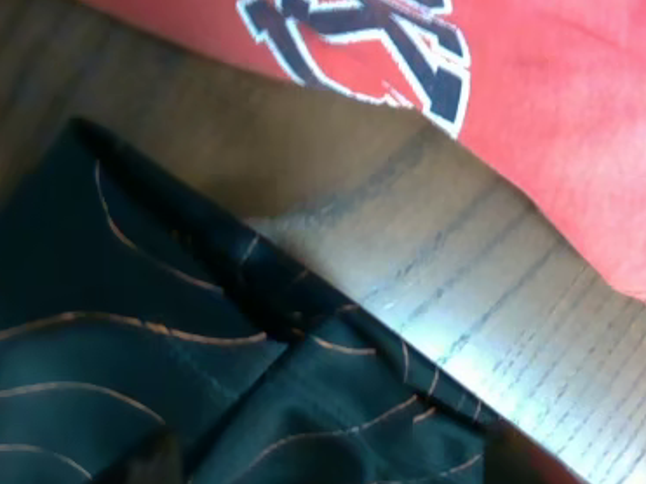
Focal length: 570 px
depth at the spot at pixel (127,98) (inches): 5.3
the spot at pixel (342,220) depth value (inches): 5.8
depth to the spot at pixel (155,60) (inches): 5.3
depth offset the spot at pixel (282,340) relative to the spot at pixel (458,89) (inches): 1.0
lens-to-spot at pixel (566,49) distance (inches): 5.3
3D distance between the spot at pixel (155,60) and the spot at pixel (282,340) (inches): 3.0
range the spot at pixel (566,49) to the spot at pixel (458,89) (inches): 1.3
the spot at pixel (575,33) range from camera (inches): 5.4
